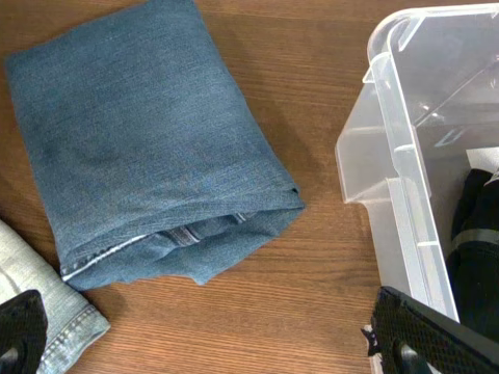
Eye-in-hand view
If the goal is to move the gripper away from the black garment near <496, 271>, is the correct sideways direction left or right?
left

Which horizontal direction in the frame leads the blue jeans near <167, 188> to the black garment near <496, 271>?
right

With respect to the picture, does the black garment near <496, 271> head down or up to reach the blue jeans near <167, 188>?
up

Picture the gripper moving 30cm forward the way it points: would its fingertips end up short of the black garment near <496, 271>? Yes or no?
no

